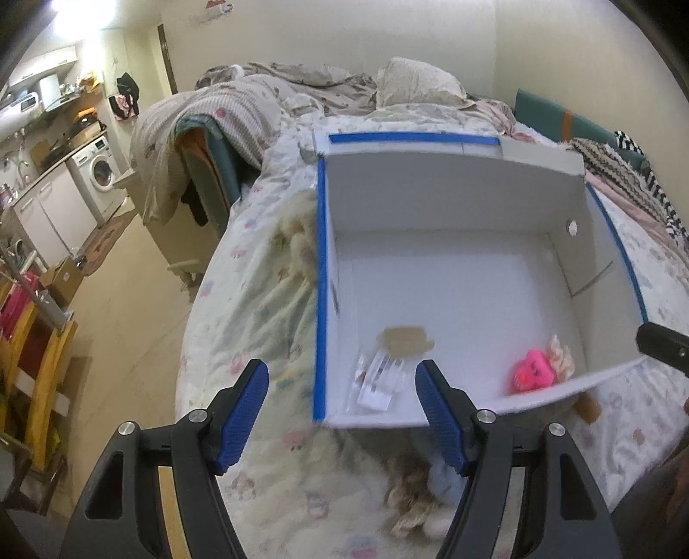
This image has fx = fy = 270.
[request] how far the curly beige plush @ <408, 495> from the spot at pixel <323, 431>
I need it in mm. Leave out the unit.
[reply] 100
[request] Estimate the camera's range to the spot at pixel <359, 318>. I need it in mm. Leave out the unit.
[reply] 284
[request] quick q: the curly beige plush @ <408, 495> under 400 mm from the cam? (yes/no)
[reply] Yes
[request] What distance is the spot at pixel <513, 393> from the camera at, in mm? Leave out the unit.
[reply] 224
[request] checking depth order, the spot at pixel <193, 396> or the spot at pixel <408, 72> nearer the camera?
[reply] spot at pixel <193, 396>
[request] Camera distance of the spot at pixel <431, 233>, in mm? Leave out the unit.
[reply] 324
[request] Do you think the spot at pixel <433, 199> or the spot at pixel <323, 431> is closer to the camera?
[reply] spot at pixel <323, 431>
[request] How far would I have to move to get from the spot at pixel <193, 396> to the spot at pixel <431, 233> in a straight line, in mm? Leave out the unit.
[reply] 352
